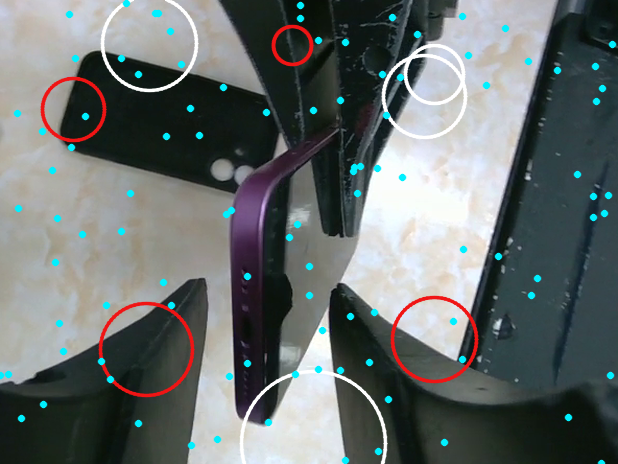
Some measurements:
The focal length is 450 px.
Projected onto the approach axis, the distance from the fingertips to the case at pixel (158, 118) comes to 20cm.
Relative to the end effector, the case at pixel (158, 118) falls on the left.
